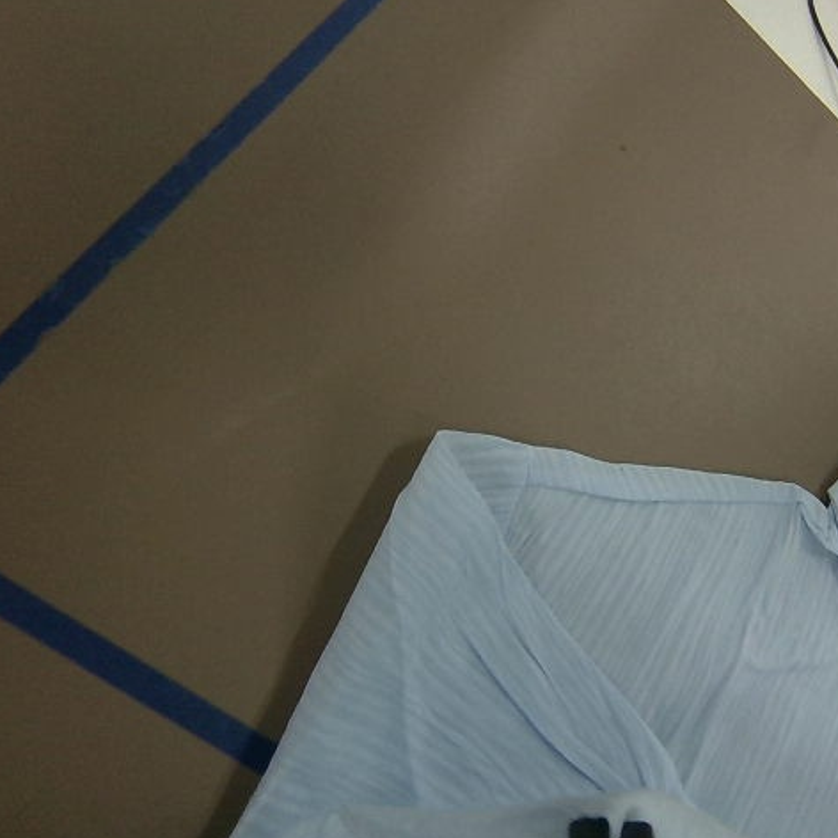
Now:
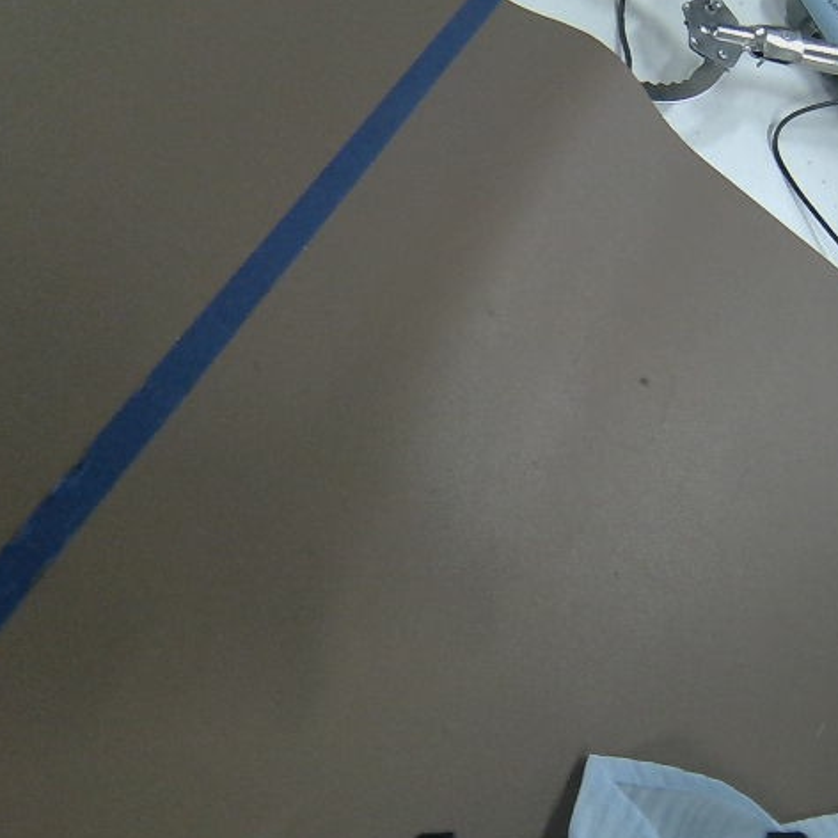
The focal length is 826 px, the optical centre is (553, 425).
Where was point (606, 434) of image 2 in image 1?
[585, 180]
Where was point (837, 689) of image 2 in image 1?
[731, 394]
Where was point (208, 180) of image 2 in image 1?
out of view
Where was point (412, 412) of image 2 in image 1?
[443, 137]
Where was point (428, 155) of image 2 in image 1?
out of view
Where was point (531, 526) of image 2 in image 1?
[518, 231]
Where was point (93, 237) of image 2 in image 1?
out of view
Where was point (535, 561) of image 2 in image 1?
[517, 255]
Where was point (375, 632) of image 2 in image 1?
[400, 273]
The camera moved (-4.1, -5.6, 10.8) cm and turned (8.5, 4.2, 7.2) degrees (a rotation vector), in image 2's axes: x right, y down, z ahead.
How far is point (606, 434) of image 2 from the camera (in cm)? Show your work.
Same point in image 1: (585, 180)
Lens distortion: small
With the camera's turn undone = (585, 180) rotated by (-8.5, -4.2, -7.2) degrees = (502, 310)
Parallax in y = 310 - 434 = -124 px
Pixels from centre = 310 - 425 = -115 px
Depth = (focal length * move down - pixels from centre * move ahead) / parallax = (826 * (-5.6) - (-115) * 10.8) / (-124) = (-4625.6 - (-1242)) / (-124) = -3383.6 / (-124) = 27.3 cm
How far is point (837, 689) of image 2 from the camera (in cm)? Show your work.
Same point in image 1: (731, 394)
Lens distortion: small
With the camera's turn undone = (731, 394) rotated by (-8.5, -4.2, -7.2) degrees = (672, 498)
Parallax in y = 498 - 689 = -191 px
Pixels from centre = 498 - 425 = 73 px
Depth = (focal length * move down - pixels from centre * move ahead) / parallax = (826 * (-5.6) - 73 * 10.8) / (-191) = (-4625.6 - 788.4) / (-191) = -5414 / (-191) = 28.3 cm
